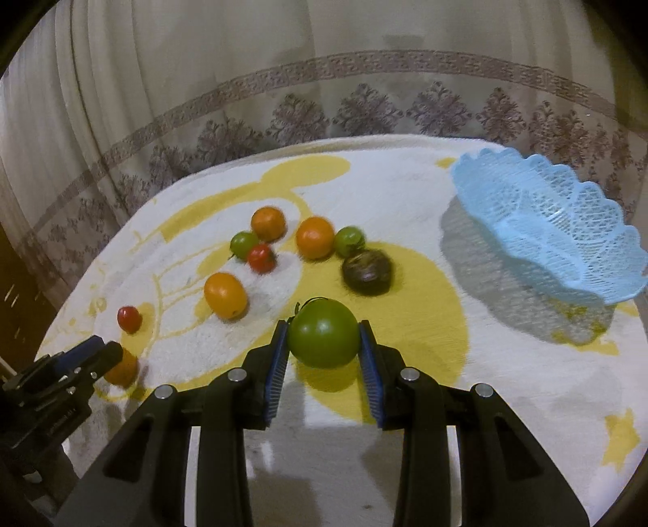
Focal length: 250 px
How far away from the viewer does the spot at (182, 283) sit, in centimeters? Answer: Somewhere near 24.5 centimeters.
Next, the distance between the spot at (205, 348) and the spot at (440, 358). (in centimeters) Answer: Roughly 17.7 centimeters.
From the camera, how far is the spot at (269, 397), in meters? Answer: The spot at (269, 397) sits about 0.070 meters away.
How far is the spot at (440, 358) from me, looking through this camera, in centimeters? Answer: Estimated at 13.6 centimeters.
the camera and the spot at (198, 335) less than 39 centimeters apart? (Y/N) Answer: Y
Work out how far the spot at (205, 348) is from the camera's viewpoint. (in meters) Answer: 0.182 meters.
